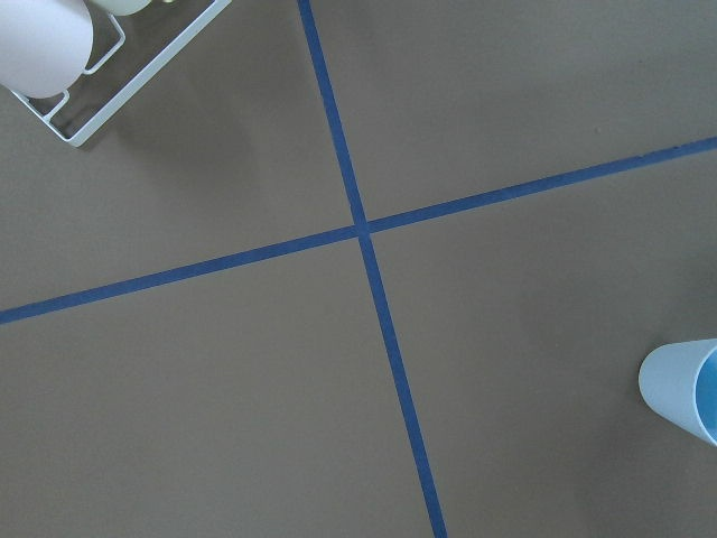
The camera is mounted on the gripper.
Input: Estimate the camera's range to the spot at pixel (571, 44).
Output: ~42.6cm.
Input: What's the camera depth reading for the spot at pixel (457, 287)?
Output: ~40.7cm.
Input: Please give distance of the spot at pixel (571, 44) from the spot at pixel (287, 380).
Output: ~35.5cm.
